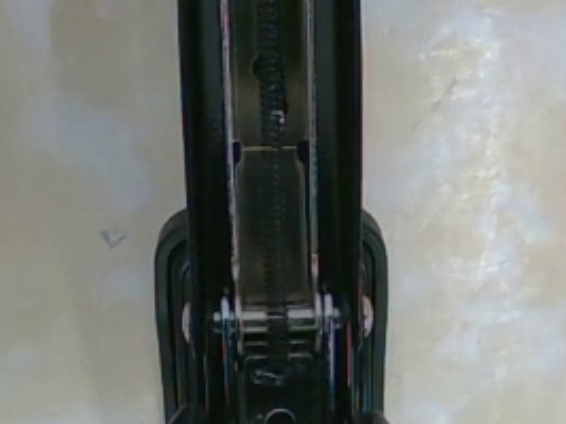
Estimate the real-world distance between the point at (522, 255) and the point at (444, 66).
4.1 centimetres
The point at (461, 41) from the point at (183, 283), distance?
6.6 centimetres
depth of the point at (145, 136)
16.2 centimetres
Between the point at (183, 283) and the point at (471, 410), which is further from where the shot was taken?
the point at (471, 410)
